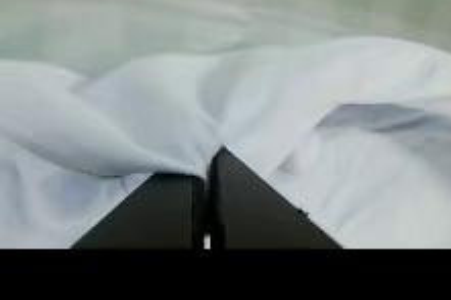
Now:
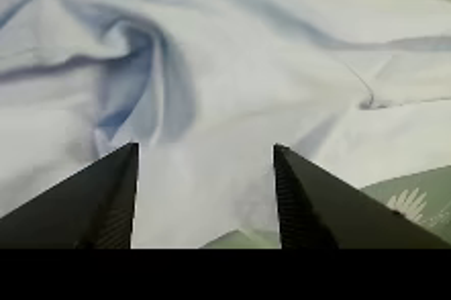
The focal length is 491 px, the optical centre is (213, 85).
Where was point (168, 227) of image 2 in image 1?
out of view
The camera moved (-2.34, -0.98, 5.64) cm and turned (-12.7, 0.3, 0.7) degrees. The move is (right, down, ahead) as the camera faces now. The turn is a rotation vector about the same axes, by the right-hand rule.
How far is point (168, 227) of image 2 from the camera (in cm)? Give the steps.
Match in image 1: out of view, so can't triangulate
Estimated depth ≈ 30.6 cm
